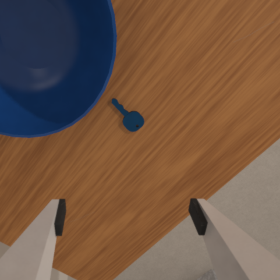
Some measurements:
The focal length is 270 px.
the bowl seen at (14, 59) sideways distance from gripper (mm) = left: 120
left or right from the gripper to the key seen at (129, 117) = right
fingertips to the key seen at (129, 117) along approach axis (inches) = 10.4
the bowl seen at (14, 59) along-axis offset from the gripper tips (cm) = 27.1
